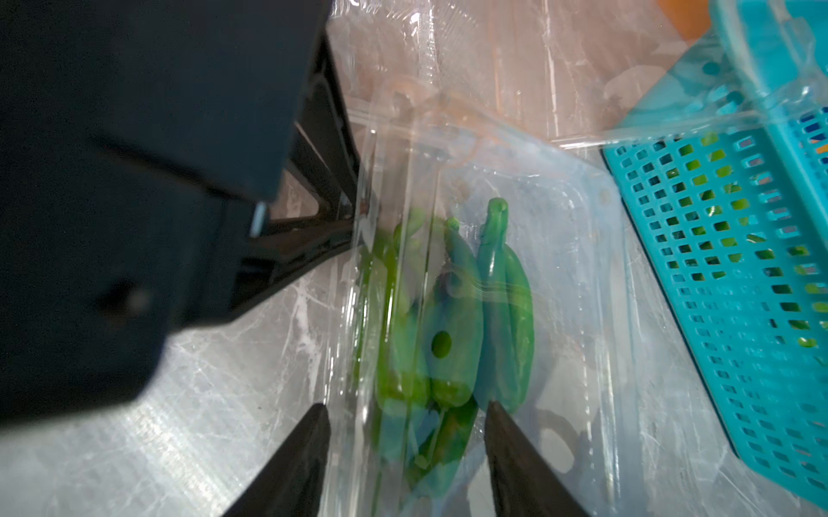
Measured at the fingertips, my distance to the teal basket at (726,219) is 24.1 centimeters.
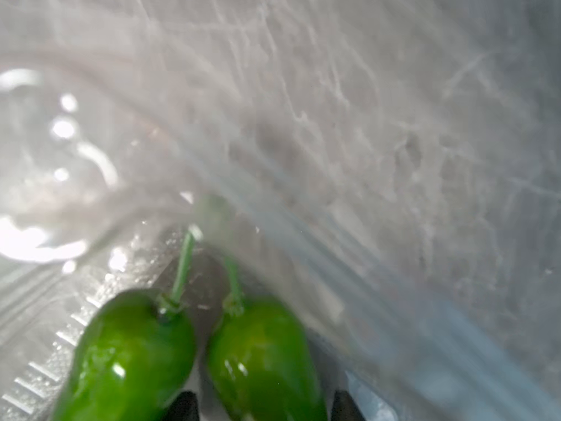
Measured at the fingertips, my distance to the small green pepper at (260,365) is 2.3 centimeters.
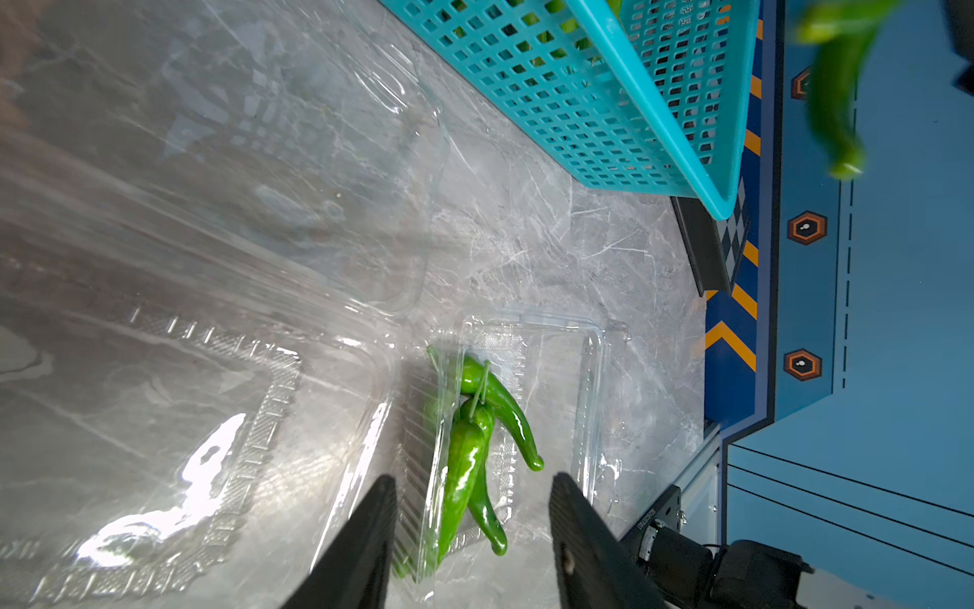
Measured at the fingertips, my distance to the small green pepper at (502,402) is 13.2 centimeters.
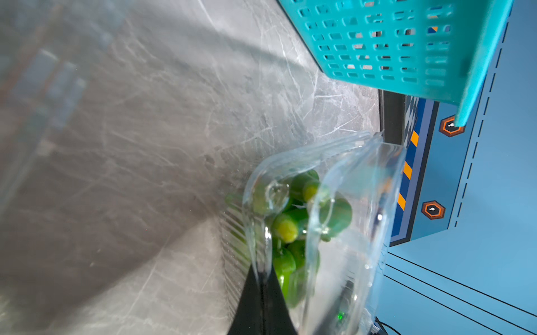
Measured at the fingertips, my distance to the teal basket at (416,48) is 14.0 centimeters.
